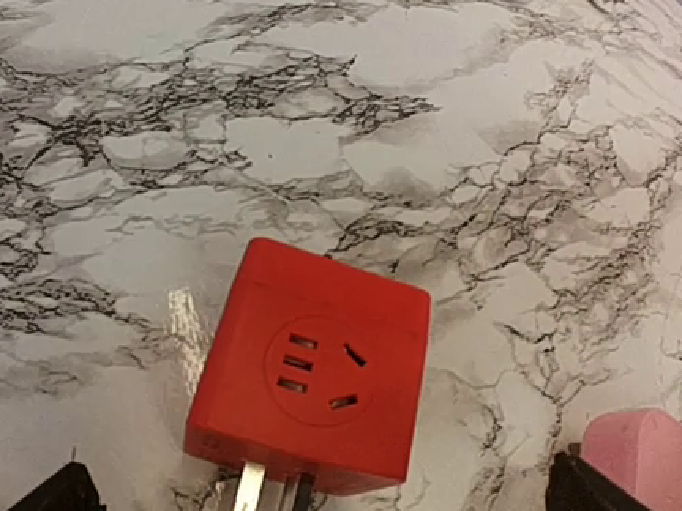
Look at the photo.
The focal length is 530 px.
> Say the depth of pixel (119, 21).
261 millimetres
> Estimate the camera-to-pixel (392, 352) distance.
148 millimetres
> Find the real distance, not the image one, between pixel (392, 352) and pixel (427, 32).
262 millimetres
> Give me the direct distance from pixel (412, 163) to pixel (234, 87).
100 millimetres
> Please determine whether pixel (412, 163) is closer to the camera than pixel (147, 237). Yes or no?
No
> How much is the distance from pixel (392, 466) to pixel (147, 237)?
133 millimetres
